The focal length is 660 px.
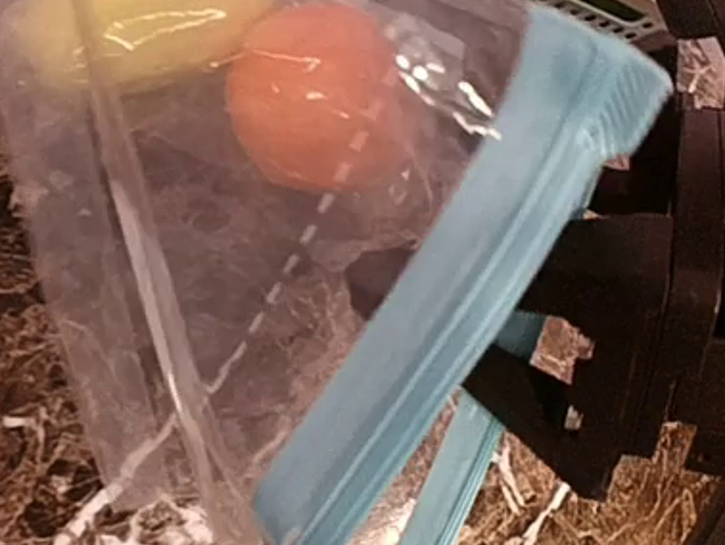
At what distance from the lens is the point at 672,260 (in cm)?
10.9

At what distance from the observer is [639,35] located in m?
0.402

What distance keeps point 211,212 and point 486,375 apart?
0.458 feet

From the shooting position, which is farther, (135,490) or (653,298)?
(135,490)

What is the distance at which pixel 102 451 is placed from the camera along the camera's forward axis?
208mm

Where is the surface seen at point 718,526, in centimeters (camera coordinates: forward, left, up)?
(37.4, -23.9, -16.8)

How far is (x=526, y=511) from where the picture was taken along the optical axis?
0.967 feet

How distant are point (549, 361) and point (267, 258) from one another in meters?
0.159

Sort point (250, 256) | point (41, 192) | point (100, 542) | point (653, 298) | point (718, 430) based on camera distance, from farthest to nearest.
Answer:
point (250, 256), point (41, 192), point (100, 542), point (718, 430), point (653, 298)

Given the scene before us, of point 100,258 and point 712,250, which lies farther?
point 100,258

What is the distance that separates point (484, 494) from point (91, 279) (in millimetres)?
192

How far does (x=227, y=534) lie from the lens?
8.63 inches

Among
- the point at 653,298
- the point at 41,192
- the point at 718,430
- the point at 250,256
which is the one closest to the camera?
the point at 653,298

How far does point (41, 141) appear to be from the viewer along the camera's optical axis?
225 millimetres

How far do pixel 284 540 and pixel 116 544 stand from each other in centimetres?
14.9

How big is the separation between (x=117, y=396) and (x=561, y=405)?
0.485ft

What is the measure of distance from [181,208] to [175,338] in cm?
5.2

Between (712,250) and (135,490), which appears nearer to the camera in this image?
(712,250)

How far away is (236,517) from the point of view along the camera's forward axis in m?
0.219

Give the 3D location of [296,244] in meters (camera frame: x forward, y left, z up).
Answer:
(0.260, 0.026, 0.011)

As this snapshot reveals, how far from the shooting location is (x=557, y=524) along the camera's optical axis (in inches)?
11.89

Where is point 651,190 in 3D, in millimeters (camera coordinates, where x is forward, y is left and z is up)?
(193, -91, 24)

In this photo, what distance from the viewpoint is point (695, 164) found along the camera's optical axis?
12.6 centimetres
